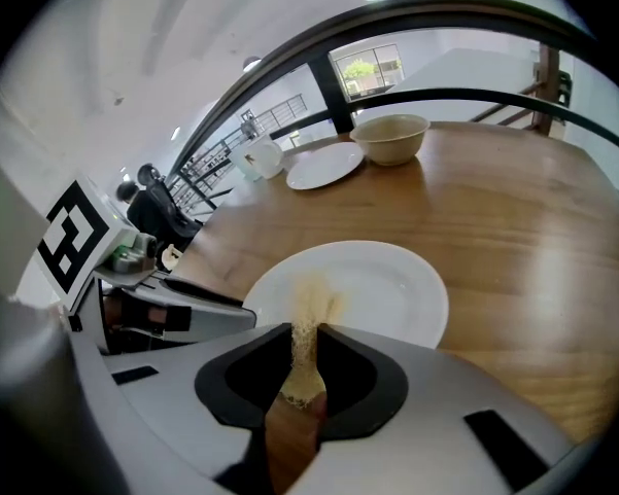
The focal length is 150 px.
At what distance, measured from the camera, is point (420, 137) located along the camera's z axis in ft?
0.497

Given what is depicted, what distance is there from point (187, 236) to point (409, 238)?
60.37 inches

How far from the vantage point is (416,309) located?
92mm

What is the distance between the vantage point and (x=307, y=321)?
0.346 feet

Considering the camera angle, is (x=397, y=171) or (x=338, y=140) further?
(x=338, y=140)

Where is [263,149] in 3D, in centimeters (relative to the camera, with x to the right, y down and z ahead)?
(-10.1, -21.4, 30.5)

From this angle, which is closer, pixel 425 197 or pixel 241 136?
pixel 425 197

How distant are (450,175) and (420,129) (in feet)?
0.267

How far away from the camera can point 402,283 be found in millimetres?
107

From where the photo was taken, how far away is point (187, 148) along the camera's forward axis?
27.81 inches

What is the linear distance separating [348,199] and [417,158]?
0.127m

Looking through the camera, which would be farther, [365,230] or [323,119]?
[323,119]

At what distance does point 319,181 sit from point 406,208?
14.7 cm

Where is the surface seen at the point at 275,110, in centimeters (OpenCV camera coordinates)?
(-89.2, -356.6, 330.3)

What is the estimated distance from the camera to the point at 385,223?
153 millimetres

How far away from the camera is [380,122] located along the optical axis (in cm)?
20.9

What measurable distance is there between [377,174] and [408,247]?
130mm

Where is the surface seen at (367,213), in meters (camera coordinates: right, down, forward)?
(0.066, -0.039, 0.172)

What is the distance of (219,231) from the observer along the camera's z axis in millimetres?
329

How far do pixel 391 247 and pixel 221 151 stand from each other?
15.173 ft

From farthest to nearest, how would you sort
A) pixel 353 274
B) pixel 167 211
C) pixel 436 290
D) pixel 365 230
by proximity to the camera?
pixel 167 211 > pixel 365 230 > pixel 353 274 > pixel 436 290

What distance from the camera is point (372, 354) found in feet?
0.207

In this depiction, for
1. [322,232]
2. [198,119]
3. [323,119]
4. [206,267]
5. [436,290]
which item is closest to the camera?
[436,290]
